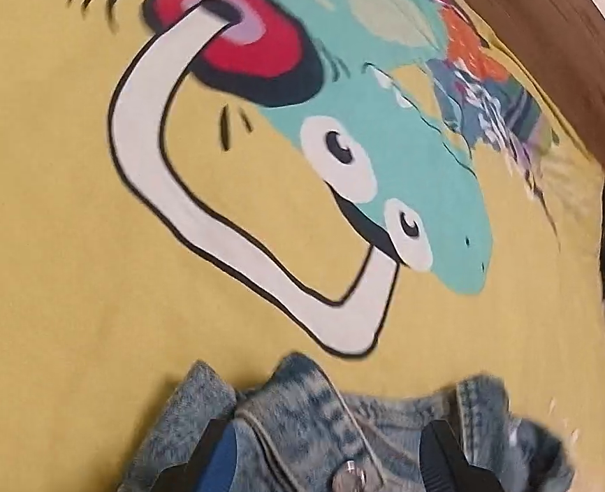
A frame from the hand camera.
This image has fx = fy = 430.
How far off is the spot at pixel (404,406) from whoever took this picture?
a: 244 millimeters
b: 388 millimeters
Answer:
a
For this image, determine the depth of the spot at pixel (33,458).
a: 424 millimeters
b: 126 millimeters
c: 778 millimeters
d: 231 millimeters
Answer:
b
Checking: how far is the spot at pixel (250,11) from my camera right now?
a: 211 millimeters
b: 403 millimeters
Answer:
b
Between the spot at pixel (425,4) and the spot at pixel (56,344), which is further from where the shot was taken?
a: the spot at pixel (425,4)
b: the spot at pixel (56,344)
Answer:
a
